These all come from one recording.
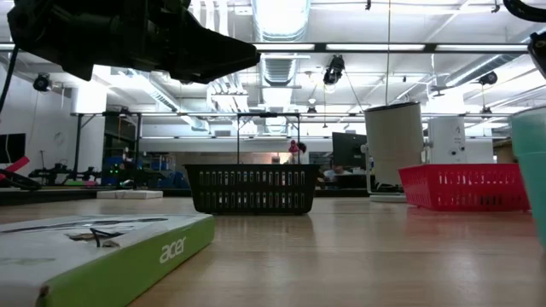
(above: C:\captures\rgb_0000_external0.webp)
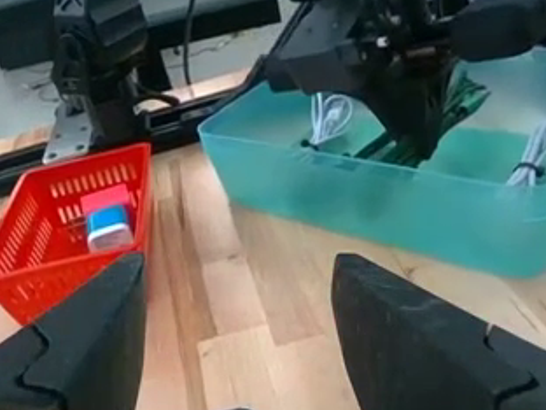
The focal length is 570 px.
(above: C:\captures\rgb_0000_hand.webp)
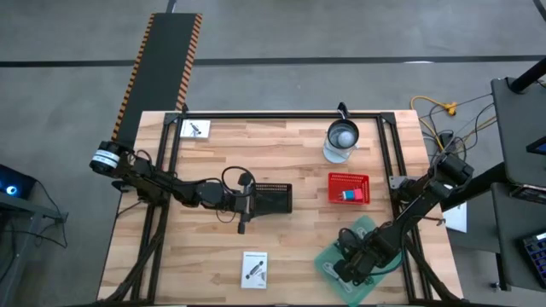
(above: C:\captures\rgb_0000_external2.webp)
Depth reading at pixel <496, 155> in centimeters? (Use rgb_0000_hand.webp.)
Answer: 44.8
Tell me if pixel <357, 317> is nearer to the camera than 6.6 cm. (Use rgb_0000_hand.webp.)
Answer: No.
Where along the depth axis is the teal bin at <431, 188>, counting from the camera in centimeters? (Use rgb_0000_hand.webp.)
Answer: 33.0
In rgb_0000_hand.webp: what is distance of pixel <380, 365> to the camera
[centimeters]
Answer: 9.0
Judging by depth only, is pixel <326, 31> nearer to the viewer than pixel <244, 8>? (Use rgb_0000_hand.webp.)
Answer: Yes.
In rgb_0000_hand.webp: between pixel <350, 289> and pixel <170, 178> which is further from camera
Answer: pixel <170, 178>
